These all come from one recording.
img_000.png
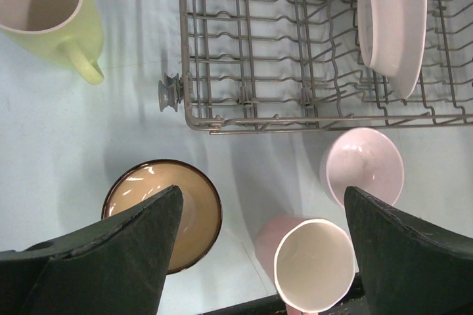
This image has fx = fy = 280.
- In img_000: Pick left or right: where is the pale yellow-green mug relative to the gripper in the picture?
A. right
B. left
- B
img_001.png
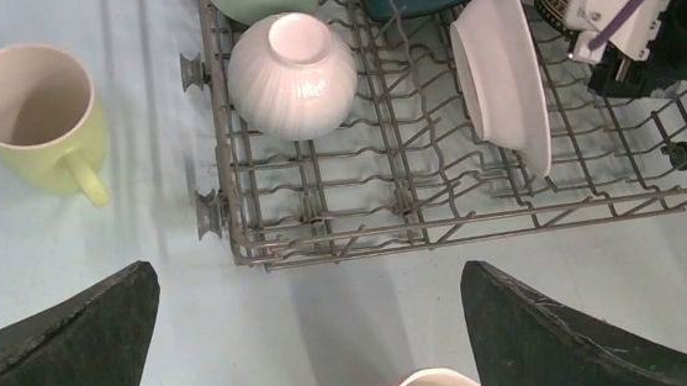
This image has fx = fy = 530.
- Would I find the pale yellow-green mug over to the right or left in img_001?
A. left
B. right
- A
